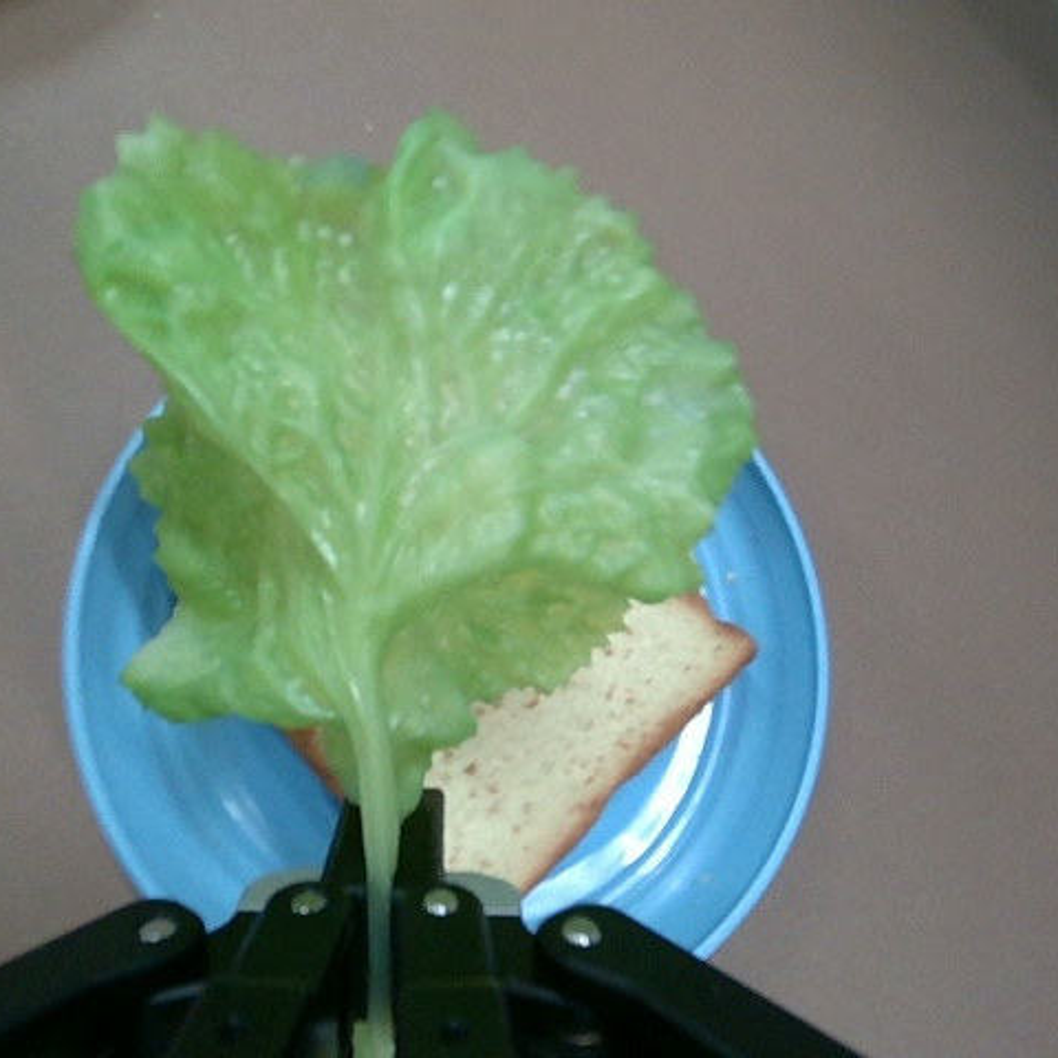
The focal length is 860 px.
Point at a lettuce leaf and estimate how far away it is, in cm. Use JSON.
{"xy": [406, 422], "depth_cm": 12.9}
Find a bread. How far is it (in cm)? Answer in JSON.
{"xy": [574, 741], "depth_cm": 22.2}
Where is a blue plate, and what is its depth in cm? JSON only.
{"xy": [770, 640], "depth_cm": 24.5}
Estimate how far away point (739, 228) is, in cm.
30.7
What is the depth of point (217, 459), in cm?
13.8
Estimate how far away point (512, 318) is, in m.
0.132
